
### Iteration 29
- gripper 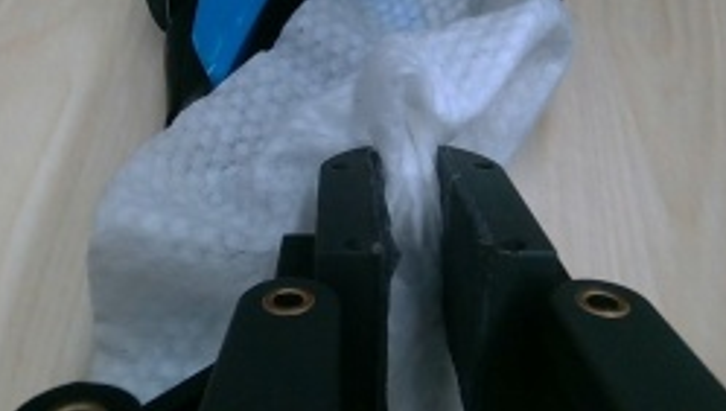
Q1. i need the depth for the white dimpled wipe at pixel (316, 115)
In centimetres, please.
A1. Approx. 10.7 cm

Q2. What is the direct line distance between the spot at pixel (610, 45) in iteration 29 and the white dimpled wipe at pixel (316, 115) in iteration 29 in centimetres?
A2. Approx. 10.9 cm


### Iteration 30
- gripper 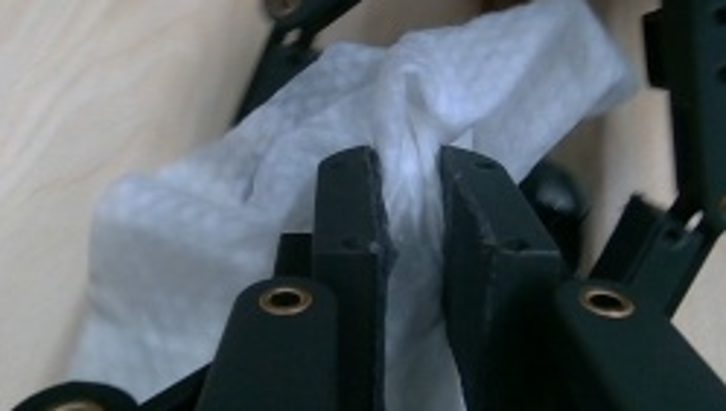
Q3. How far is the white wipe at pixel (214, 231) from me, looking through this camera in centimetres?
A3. Approx. 10.3 cm


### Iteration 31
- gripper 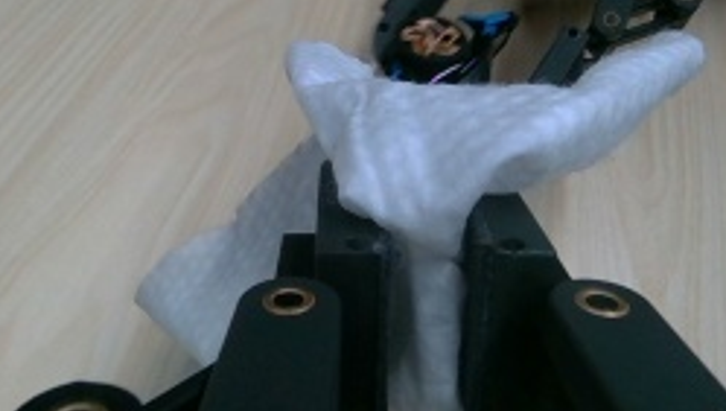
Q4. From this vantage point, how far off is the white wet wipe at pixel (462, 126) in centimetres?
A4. Approx. 9.7 cm

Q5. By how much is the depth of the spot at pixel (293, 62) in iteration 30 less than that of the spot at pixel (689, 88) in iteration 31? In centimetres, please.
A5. 15.8 cm


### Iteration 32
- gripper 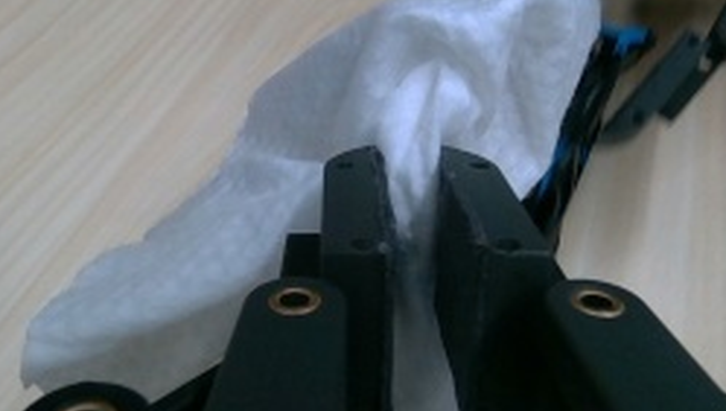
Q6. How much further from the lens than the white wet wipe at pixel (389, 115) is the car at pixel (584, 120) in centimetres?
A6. Approx. 5.5 cm

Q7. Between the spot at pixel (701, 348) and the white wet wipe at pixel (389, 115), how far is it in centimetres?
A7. Approx. 14.4 cm

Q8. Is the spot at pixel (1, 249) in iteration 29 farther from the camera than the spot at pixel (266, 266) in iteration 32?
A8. Yes


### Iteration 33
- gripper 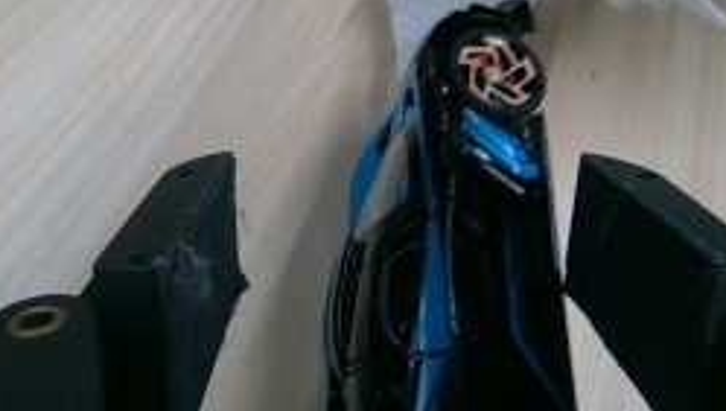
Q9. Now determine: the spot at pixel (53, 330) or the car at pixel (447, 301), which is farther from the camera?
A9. The car at pixel (447, 301)

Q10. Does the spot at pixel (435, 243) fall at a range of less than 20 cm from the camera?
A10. Yes

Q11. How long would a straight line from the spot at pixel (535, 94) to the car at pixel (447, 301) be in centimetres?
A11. Approx. 4.0 cm

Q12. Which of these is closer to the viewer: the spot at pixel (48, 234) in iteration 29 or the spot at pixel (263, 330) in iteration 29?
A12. The spot at pixel (263, 330) in iteration 29

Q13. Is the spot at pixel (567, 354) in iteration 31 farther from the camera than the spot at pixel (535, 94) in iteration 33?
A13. No

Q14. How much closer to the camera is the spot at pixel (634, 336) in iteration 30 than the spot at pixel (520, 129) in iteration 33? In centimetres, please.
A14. 3.5 cm

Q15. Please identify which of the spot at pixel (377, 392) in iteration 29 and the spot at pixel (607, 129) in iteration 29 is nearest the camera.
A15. The spot at pixel (377, 392) in iteration 29

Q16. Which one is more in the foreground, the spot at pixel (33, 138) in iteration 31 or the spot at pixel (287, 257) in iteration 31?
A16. The spot at pixel (287, 257) in iteration 31

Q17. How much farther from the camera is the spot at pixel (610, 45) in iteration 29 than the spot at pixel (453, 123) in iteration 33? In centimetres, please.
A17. 8.0 cm

